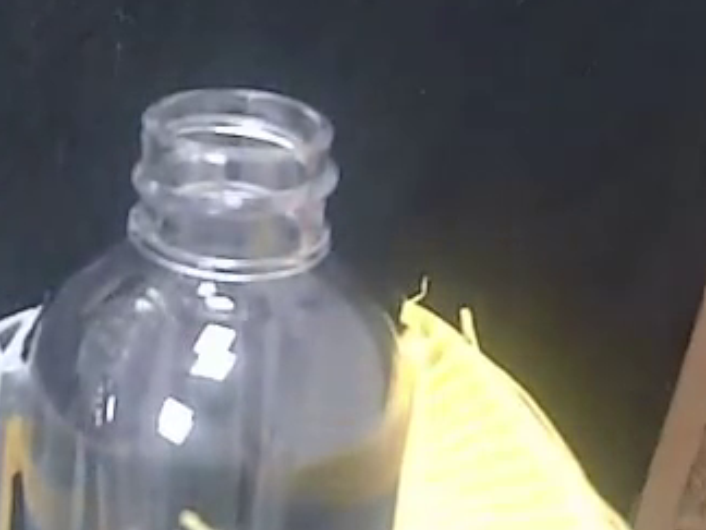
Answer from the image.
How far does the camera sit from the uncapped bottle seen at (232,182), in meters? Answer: Approximately 0.109 meters.
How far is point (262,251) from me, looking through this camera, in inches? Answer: Approximately 4.4 inches.
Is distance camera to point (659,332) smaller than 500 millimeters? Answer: Yes.
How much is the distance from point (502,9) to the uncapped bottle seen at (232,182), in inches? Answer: Approximately 5.7 inches.
